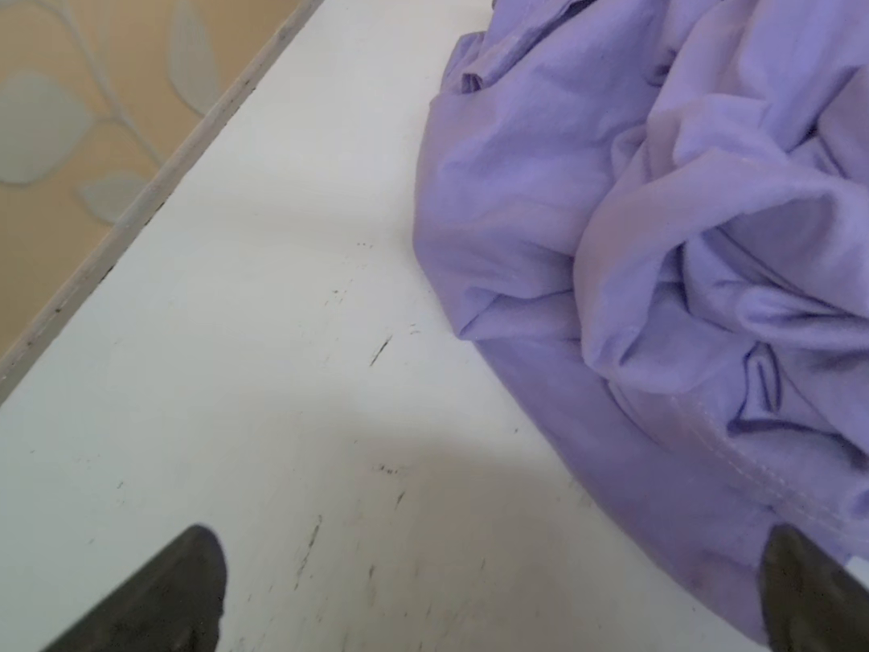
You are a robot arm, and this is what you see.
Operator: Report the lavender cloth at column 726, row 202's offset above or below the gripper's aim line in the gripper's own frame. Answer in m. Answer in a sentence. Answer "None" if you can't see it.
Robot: In gripper coordinates, the vertical delta from the gripper's pointing axis to the lavender cloth at column 726, row 202 is 0.037 metres up.
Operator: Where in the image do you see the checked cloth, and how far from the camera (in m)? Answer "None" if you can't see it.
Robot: None
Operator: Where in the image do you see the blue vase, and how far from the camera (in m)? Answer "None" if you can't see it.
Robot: None
